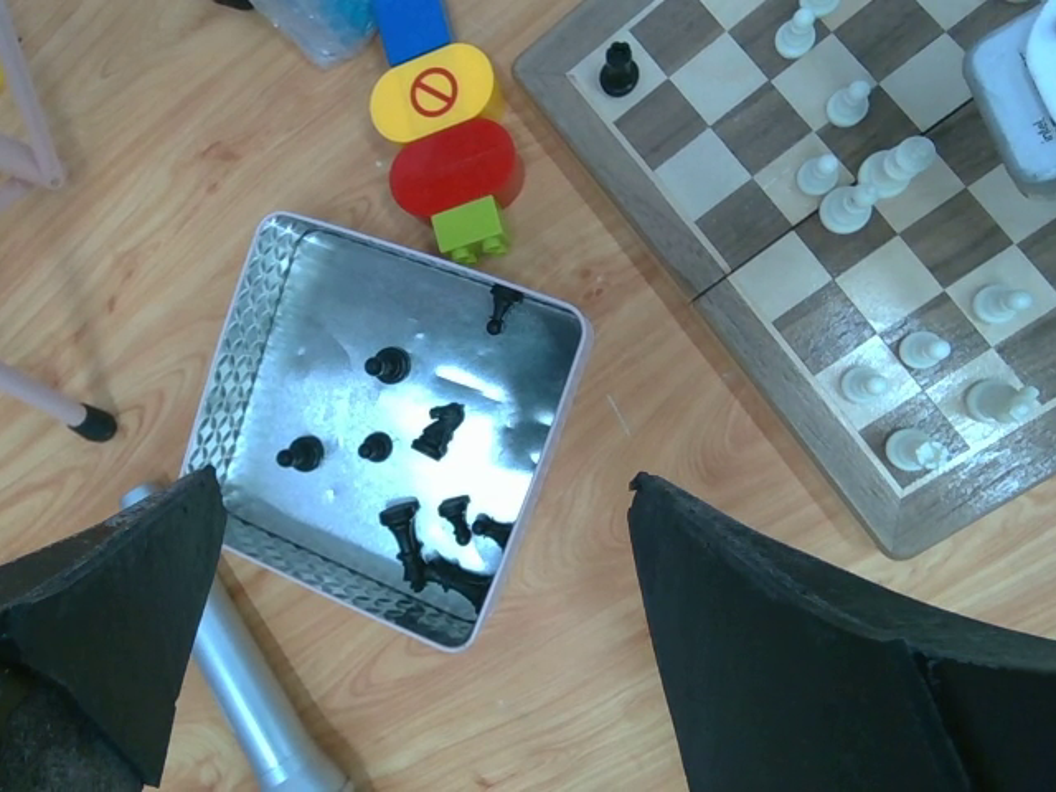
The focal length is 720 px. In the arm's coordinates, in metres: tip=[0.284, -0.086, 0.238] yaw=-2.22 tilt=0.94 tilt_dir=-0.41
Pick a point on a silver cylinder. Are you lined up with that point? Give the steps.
Silver cylinder: at (240, 695)
Where the gripper would land if lowered straight down: (545, 446)
Error right in the picture ≈ -0.161 m
Error up in the picture ≈ -0.139 m
Picture right, in the arm's axes = (cos(yaw), sin(yaw)) = (cos(-2.22), sin(-2.22)) = (-0.605, -0.797)
Picture up, in the arm's axes = (-sin(yaw), cos(yaw)) = (0.797, -0.605)
Move = error right · picture right + error up · picture up = -0.161 · (-0.605, -0.797) + (-0.139) · (0.797, -0.605) = (-0.013, 0.212) m
Goal = tip + move = (0.284, -0.086) + (-0.013, 0.212) = (0.271, 0.126) m
Length of the move = √((-0.013)² + 0.212²) = 0.212 m
Lined up (within 0.02 m)? 0.212 ≥ 0.02, so no
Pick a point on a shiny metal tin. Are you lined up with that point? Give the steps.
Shiny metal tin: at (264, 299)
Where the gripper would land if lowered straight down: (545, 446)
Error right in the picture ≈ -0.155 m
Error up in the picture ≈ 0.073 m
Picture right, in the arm's axes = (cos(yaw), sin(yaw)) = (cos(-2.22), sin(-2.22)) = (-0.605, -0.797)
Picture up, in the arm's axes = (-sin(yaw), cos(yaw)) = (0.797, -0.605)
Move = error right · picture right + error up · picture up = -0.155 · (-0.605, -0.797) + 0.073 · (0.797, -0.605) = (0.152, 0.079) m
Goal = tip + move = (0.284, -0.086) + (0.152, 0.079) = (0.436, -0.007) m
Length of the move = √(0.152² + 0.079²) = 0.171 m
Lined up (within 0.02 m)? 0.171 ≥ 0.02, so no
